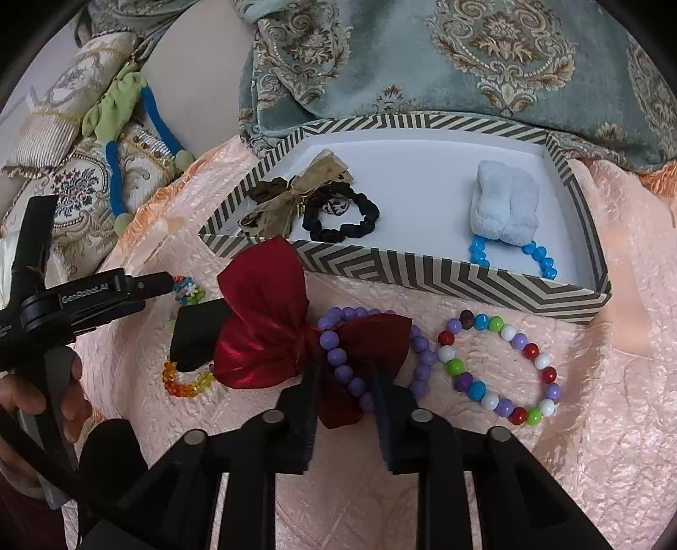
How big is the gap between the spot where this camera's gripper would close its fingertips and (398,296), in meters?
0.064

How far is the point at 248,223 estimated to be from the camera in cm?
20.8

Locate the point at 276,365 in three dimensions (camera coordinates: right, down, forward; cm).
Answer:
(-3.3, 3.3, 12.7)

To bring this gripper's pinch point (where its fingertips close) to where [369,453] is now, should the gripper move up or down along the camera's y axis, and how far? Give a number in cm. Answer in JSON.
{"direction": "down", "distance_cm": 4.0}

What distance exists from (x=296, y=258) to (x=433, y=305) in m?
0.087

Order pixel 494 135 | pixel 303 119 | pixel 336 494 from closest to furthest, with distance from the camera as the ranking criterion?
pixel 336 494
pixel 494 135
pixel 303 119

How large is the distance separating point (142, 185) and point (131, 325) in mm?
566

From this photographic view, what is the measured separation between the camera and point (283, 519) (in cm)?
10.0

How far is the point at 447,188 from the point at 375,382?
19.0 centimetres

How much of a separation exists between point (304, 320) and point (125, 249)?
0.530m

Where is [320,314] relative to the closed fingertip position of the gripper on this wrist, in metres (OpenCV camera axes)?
(-0.014, -0.027, 0.046)

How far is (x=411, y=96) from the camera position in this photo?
0.894 feet

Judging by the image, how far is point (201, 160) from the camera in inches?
19.34

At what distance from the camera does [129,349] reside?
0.210 metres

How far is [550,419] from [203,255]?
33.1 centimetres

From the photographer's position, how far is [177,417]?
0.151m

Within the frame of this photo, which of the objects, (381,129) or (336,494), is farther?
(381,129)

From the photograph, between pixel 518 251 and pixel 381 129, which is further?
pixel 381 129

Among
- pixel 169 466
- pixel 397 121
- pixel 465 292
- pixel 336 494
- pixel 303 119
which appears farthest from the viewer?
pixel 303 119

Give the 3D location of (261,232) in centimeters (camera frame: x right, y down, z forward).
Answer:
(-6.7, -5.8, 20.9)

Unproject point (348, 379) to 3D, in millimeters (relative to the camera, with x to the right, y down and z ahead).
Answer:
(4, 38, 121)

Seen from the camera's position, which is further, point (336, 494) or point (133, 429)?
point (133, 429)

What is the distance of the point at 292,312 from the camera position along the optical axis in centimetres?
13.0

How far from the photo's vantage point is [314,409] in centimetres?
8.5

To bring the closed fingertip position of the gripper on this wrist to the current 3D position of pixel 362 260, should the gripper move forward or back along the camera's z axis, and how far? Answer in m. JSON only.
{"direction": "forward", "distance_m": 0.028}

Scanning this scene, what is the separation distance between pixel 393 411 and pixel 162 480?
75 mm

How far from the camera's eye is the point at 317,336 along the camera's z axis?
5.04 inches
